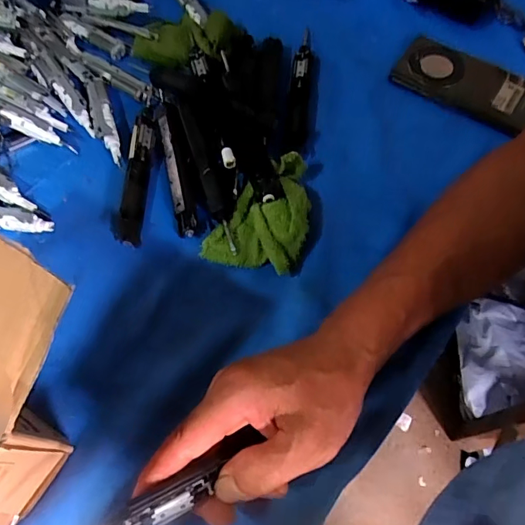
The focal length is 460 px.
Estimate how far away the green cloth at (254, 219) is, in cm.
37.7
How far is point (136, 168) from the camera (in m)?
0.397
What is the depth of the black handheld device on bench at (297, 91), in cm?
45.3
